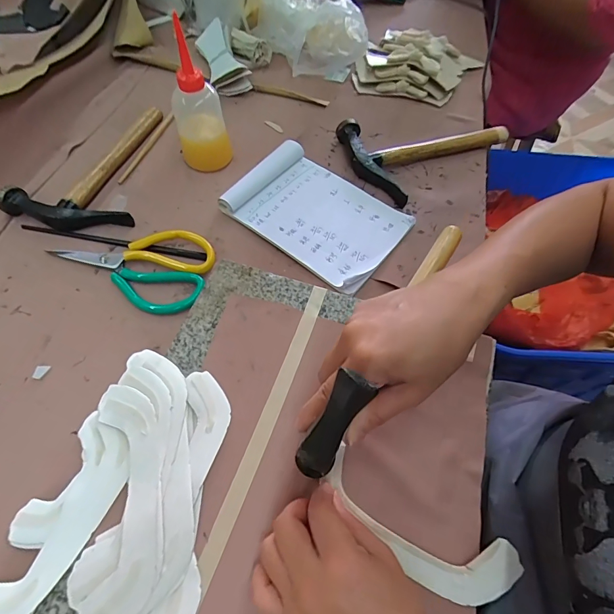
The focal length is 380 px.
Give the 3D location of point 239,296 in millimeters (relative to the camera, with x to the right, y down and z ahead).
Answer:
(-70, -11, 391)

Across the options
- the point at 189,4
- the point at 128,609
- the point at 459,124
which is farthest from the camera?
the point at 189,4

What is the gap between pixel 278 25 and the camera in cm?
60.5

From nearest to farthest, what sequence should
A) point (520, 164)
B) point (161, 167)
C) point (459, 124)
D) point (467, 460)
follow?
1. point (467, 460)
2. point (161, 167)
3. point (459, 124)
4. point (520, 164)

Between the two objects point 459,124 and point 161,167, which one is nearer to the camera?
point 161,167

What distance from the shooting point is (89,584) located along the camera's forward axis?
26.0 cm

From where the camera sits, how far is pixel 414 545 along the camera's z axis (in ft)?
0.93

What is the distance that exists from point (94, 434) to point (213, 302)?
0.509ft

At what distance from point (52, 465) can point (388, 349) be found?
0.31m

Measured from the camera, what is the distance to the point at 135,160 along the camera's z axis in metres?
0.51

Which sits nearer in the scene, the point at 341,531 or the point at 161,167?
the point at 341,531

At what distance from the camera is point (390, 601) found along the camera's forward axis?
0.22 meters

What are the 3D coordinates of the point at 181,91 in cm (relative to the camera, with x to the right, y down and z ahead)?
(-14.5, -25.0, 44.0)

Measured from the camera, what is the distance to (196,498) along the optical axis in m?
0.29

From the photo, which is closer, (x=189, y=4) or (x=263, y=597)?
(x=263, y=597)

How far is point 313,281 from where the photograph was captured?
1.419ft

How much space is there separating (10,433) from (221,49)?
61.4 cm

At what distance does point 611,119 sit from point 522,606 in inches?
95.24

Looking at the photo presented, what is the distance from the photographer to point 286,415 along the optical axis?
0.33 m

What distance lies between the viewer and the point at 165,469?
294 millimetres

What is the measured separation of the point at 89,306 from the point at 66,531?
0.22 metres

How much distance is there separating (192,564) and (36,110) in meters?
0.57

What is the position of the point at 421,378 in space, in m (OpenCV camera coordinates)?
(0.071, 0.045, 0.234)
